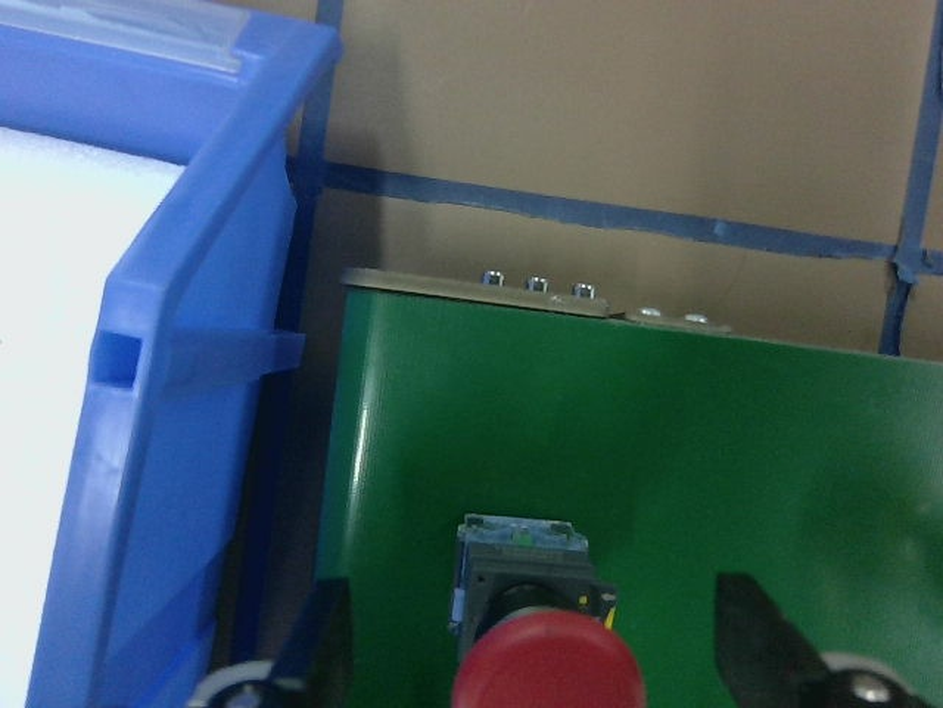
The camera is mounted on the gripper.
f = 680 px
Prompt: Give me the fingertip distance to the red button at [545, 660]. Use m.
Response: 0.023

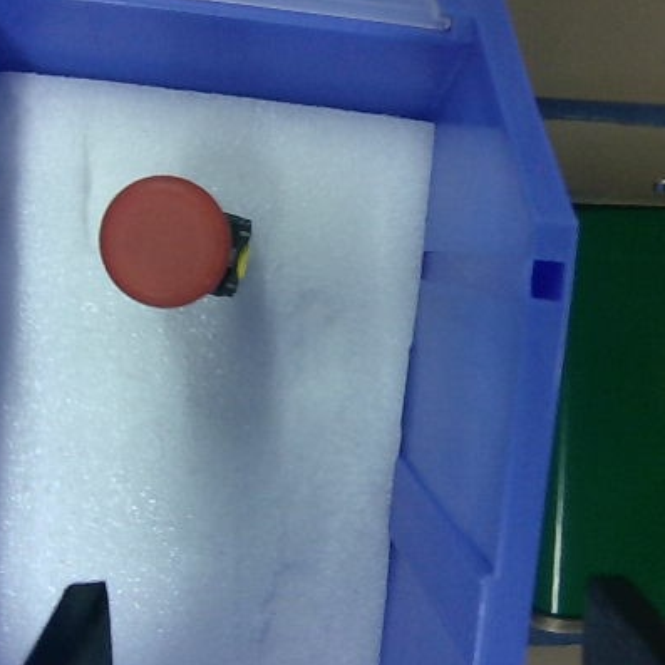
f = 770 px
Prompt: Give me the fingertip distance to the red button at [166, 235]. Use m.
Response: 0.113

